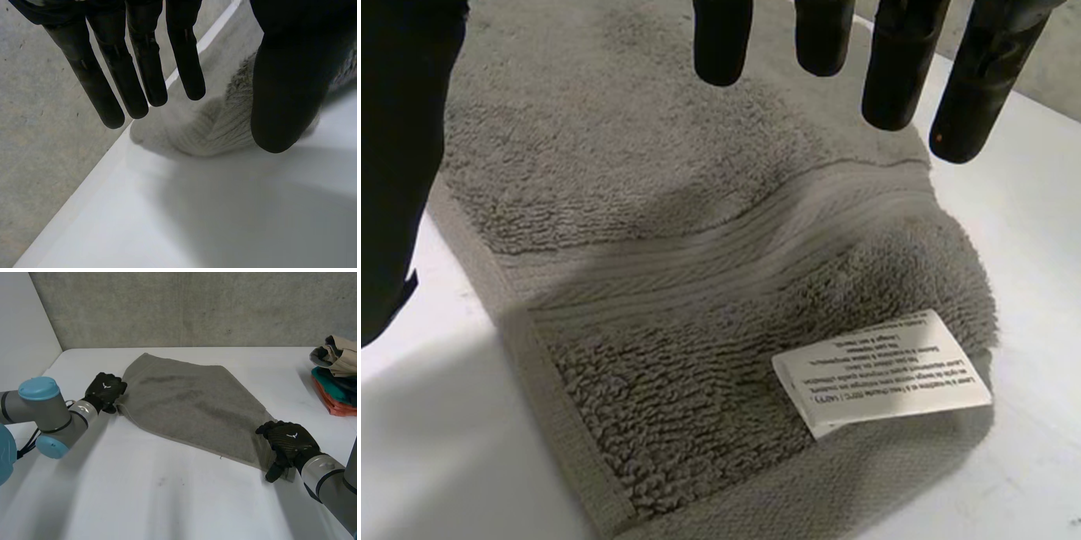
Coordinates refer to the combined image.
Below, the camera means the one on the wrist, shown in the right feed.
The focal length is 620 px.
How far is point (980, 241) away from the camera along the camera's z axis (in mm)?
288

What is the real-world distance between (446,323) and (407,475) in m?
0.041

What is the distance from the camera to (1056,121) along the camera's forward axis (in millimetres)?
598

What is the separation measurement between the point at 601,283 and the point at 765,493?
0.072 meters

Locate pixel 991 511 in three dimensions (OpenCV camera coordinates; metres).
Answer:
(0.068, 0.061, 0.155)

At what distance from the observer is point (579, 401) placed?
139 millimetres

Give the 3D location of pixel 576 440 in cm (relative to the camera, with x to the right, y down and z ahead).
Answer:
(-3.1, 3.7, 13.1)

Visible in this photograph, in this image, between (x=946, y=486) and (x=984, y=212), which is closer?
(x=946, y=486)

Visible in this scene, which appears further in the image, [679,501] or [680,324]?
[680,324]

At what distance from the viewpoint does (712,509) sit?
0.419 feet

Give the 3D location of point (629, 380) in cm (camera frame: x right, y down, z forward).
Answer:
(-2.2, 2.7, 14.8)

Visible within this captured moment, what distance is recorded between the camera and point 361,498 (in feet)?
0.348

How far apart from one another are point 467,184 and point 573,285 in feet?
0.163

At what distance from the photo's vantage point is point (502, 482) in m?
0.117

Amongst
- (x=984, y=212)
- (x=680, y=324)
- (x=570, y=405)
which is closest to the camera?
(x=570, y=405)

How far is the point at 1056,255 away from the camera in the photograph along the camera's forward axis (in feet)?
1.006

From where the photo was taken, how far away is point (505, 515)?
113 millimetres

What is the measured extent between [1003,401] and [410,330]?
0.173 meters

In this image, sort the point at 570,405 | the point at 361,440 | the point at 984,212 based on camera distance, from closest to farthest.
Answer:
1. the point at 361,440
2. the point at 570,405
3. the point at 984,212

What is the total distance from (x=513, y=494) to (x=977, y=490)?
0.116 meters

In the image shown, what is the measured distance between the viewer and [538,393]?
13.7 cm

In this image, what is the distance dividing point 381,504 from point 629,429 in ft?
0.170

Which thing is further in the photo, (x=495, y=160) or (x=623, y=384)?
(x=495, y=160)
